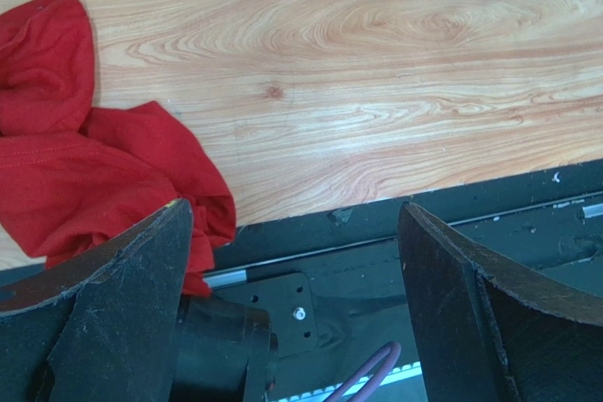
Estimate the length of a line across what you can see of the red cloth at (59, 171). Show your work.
Real span ≈ 13.3 cm
Edge pixels: (0, 222), (136, 106)
Span in the image = √((136 − 0)² + (222 − 106)²) = 179 px
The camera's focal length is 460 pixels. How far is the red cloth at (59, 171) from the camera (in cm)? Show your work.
Distance from the camera = focal length × real span / span in the image = 460 × 13.3 / 179 = 34.2 cm
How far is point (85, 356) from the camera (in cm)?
7.4
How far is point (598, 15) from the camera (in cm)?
51.0
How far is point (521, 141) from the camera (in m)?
0.47
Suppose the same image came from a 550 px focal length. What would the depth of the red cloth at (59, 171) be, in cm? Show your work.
Distance from the camera = focal length × real span / span in the image = 550 × 13.3 / 179 = 40.9 cm
